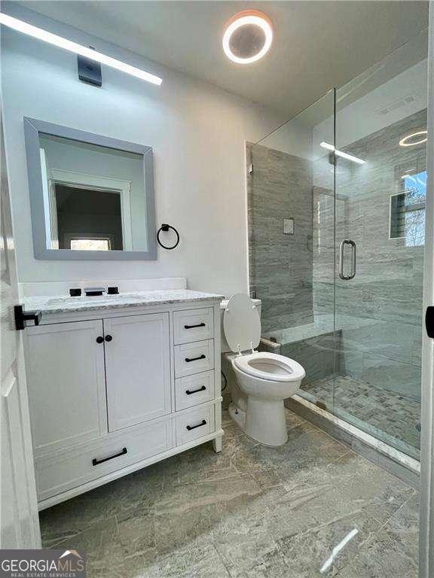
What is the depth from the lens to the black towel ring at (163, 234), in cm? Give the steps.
Opposite edges: (168, 224), (168, 250)
Real size across the line of sight ≈ 19.5 cm
Apparent size = 250 - 224 = 26 px
Focal length ≈ 240 px
Distance = focal length × real size / apparent size = 240 × 19.5 / 26 = 180.0 cm
